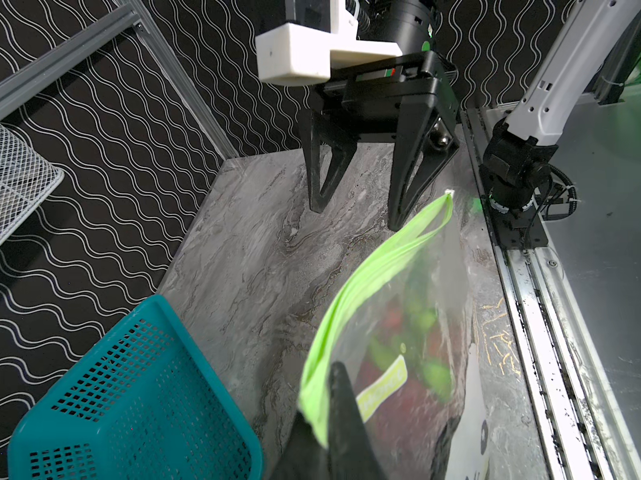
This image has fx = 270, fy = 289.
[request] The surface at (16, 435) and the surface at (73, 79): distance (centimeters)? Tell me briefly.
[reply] Somewhere around 57.3 cm.
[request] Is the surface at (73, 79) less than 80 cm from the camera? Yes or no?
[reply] yes
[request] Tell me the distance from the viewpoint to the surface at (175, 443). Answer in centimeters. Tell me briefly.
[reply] I'd say 45.4 cm.
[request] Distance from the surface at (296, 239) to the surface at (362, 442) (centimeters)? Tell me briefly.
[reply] Straight line: 56.2 cm.
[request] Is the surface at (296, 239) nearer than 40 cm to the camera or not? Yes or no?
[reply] no
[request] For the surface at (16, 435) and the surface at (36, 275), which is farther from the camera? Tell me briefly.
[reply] It would be the surface at (36, 275).
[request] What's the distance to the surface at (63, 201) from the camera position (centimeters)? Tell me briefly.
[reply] Roughly 52.9 cm from the viewpoint.
